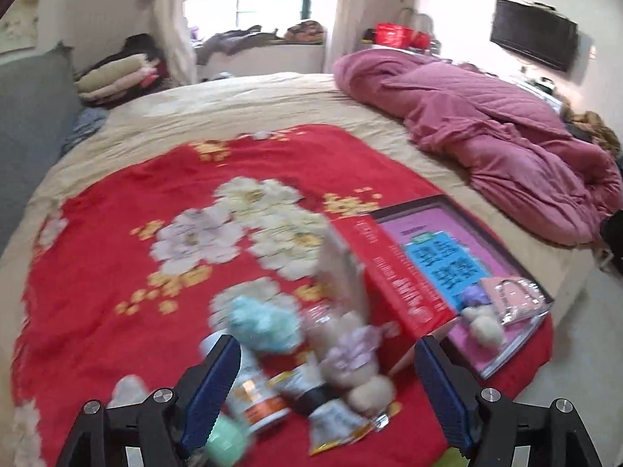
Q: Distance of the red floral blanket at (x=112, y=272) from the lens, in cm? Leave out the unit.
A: 34.0
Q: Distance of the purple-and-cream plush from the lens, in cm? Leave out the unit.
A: 29.6
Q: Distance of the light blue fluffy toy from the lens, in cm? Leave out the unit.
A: 27.6
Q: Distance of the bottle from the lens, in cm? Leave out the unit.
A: 22.8
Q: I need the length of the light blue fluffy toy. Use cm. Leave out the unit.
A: 8.1
